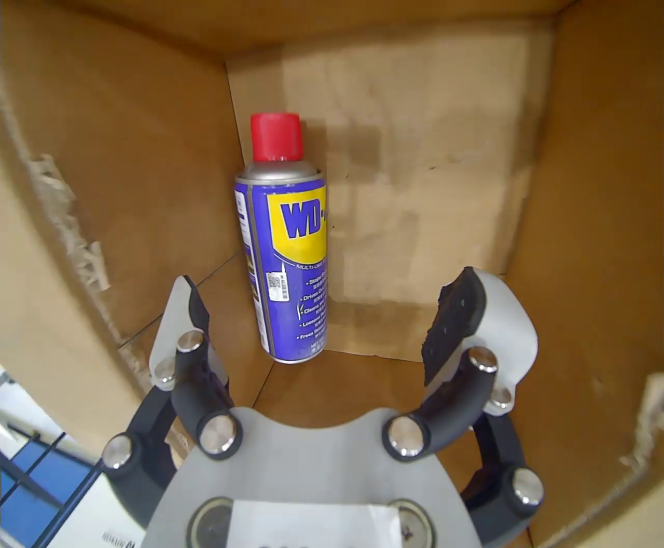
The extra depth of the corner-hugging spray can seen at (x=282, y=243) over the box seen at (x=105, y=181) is 2.6 inches.
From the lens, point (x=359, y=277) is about 9.4 inches away.
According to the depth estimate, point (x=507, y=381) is 3.0 inches from the camera.
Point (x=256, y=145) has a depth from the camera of 6.1 inches.
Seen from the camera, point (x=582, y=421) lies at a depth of 4.6 inches.
